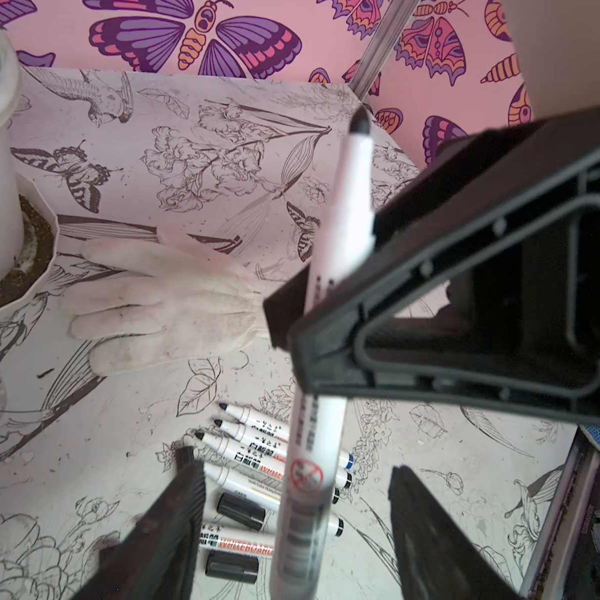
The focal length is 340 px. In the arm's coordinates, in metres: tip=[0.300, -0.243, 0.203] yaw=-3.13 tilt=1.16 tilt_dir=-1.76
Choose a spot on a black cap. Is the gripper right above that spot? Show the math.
Black cap: at (227, 565)
Going straight down, the gripper lands at: (300, 483)
Offset right in the picture ≈ 0.027 m (measured parallel to the ground, though from here the point appears left of the landing spot)
Offset up in the picture ≈ -0.017 m
Picture right, in the arm's axes = (cos(yaw), sin(yaw)) = (cos(-3.13), sin(-3.13)) = (-1.000, -0.012)
Picture up, in the arm's axes = (-sin(yaw), cos(yaw)) = (0.012, -1.000)
Move = offset right × picture right + offset up × picture up = 0.027 × (-1.000, -0.012) + (-0.017) × (0.012, -1.000) = (-0.027, 0.017) m
Target = tip + move = (0.300, -0.243) + (-0.027, 0.017) = (0.273, -0.226) m
Distance to move = √((-0.027)² + 0.017²) = 0.032 m
Lined up (within 0.02 m)? 0.032 ≥ 0.02, so no
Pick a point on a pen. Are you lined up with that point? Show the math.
Pen: at (344, 237)
Going straight down, the gripper lands at: (300, 483)
Offset right in the picture ≈ -0.014 m (measured parallel to the ground, though from here the point appears right of the landing spot)
Offset up in the picture ≈ 0.036 m
Picture right, in the arm's axes = (cos(yaw), sin(yaw)) = (cos(-3.13), sin(-3.13)) = (-1.000, -0.012)
Picture up, in the arm's axes = (-sin(yaw), cos(yaw)) = (0.012, -1.000)
Move = offset right × picture right + offset up × picture up = -0.014 × (-1.000, -0.012) + 0.036 × (0.012, -1.000) = (0.014, -0.036) m
Target = tip + move = (0.300, -0.243) + (0.014, -0.036) = (0.314, -0.279) m
Distance to move = √(0.014² + (-0.036)²) = 0.039 m
Lined up (within 0.02 m)? 0.039 ≥ 0.02, so no
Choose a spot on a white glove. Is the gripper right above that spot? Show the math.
White glove: at (187, 310)
Going straight down, the gripper lands at: (300, 483)
Offset right in the picture ≈ -0.034 m
Offset up in the picture ≈ 0.157 m
Picture right, in the arm's axes = (cos(yaw), sin(yaw)) = (cos(-3.13), sin(-3.13)) = (-1.000, -0.012)
Picture up, in the arm's axes = (-sin(yaw), cos(yaw)) = (0.012, -1.000)
Move = offset right × picture right + offset up × picture up = -0.034 × (-1.000, -0.012) + 0.157 × (0.012, -1.000) = (0.036, -0.157) m
Target = tip + move = (0.300, -0.243) + (0.036, -0.157) = (0.336, -0.400) m
Distance to move = √(0.036² + (-0.157)²) = 0.161 m
Lined up (within 0.02 m)? 0.161 ≥ 0.02, so no
